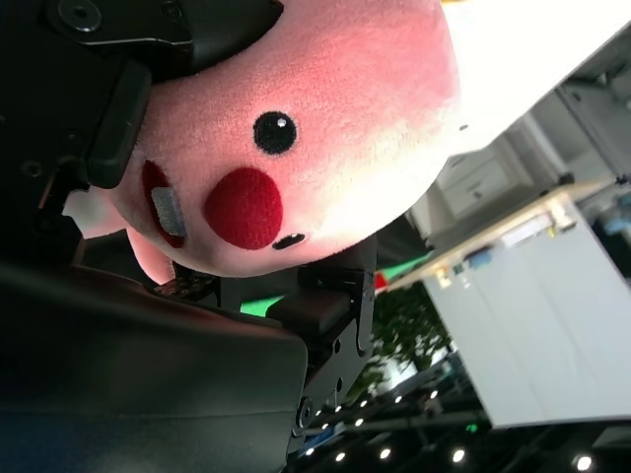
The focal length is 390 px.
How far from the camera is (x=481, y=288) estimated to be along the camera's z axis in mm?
2436

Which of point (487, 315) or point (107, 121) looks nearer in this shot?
point (107, 121)

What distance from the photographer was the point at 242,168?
0.086 m

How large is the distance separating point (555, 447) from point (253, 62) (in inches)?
135.83

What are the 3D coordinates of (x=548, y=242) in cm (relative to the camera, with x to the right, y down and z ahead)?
(123.4, 1.8, 206.8)

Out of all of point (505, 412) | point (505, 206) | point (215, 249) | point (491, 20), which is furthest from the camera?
point (505, 412)

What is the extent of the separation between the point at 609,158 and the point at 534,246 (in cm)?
55.7

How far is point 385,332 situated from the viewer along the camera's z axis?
4.988 m

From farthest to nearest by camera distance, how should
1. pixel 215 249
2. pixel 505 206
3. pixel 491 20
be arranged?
pixel 505 206 > pixel 491 20 > pixel 215 249

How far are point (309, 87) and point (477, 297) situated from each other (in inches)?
103.62

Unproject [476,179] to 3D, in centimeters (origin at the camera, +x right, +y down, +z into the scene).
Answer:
(78.4, -29.6, 192.0)

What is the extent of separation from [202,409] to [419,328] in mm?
5186

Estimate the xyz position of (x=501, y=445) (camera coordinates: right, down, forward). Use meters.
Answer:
(1.432, 1.618, 3.009)

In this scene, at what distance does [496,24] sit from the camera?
0.401 meters

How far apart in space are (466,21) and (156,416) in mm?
430

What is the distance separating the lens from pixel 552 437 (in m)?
2.698

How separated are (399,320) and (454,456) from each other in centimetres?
191.9

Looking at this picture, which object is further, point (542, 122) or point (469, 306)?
point (469, 306)

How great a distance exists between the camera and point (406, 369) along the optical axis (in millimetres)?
5050

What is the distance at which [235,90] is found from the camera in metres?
0.080

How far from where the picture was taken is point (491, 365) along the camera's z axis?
2.559 metres

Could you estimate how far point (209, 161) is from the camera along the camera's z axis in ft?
0.273
